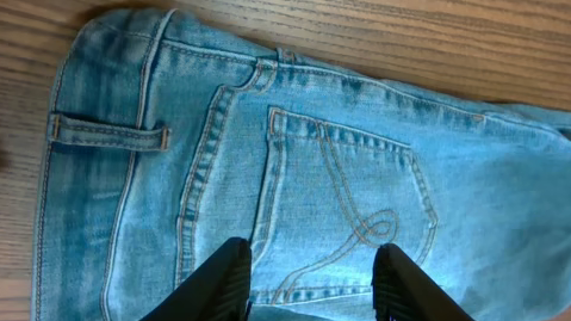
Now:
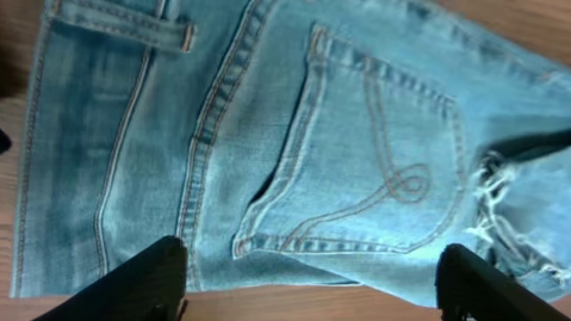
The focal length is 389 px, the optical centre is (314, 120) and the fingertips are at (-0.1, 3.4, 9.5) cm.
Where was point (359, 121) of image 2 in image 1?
[321, 181]
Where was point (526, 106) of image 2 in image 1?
[473, 143]
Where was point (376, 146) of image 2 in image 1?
[340, 200]
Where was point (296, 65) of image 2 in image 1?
[258, 144]
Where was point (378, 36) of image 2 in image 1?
[324, 109]
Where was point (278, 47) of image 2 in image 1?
[241, 131]
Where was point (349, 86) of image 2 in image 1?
[308, 153]
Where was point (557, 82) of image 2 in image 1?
[491, 120]
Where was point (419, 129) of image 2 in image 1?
[379, 179]
